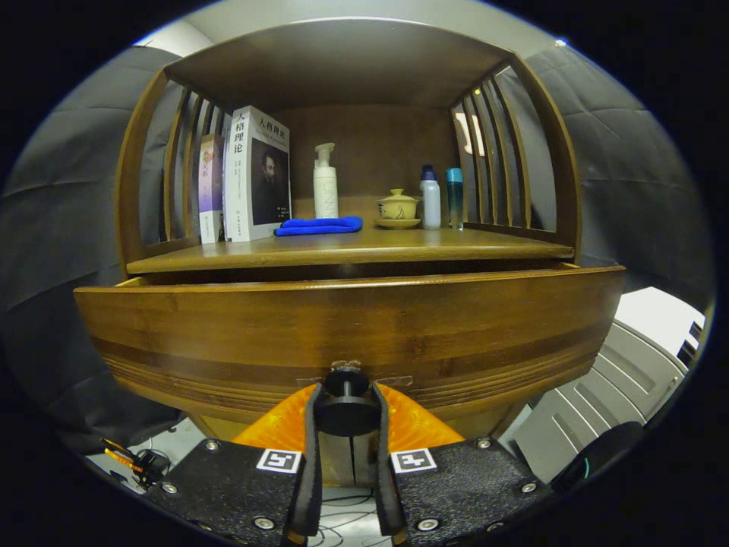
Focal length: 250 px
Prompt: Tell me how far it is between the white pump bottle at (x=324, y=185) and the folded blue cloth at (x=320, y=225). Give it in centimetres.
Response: 9.3 centimetres

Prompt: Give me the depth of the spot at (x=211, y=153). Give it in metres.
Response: 0.325 metres

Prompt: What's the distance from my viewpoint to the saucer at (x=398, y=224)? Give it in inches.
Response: 17.0 inches

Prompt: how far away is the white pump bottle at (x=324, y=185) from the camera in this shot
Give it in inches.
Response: 16.6 inches

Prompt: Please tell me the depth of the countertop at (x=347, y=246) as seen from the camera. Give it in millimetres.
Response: 235 millimetres

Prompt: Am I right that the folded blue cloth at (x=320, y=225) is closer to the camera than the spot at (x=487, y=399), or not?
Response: no

